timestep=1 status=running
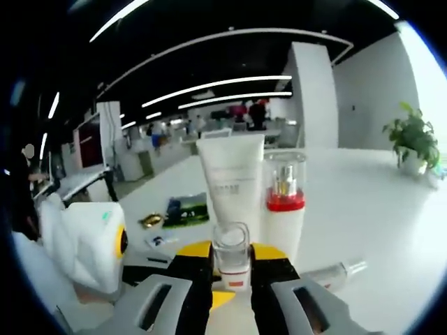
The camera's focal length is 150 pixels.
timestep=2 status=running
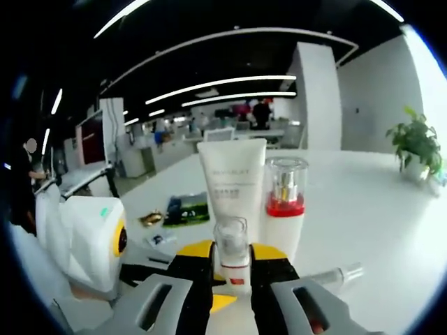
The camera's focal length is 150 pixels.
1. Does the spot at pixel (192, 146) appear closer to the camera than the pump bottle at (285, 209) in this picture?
No
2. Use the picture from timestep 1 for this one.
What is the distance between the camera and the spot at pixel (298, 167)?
Approximately 0.118 m
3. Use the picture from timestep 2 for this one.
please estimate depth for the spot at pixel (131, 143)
Approximately 2.882 m
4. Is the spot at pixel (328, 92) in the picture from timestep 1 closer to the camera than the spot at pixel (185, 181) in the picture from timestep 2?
No
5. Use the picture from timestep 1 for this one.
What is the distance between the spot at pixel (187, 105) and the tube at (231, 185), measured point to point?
Approximately 4.166 m
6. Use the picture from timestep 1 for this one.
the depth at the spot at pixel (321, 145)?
Approximately 2.396 m
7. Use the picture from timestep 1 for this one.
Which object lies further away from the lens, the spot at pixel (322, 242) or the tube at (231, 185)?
The spot at pixel (322, 242)
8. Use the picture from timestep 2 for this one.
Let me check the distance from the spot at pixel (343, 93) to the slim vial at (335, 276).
Approximately 3.624 m
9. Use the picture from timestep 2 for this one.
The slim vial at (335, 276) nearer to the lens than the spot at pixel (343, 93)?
Yes
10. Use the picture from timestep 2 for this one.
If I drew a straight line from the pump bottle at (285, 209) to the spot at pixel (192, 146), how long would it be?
Approximately 2.588 m
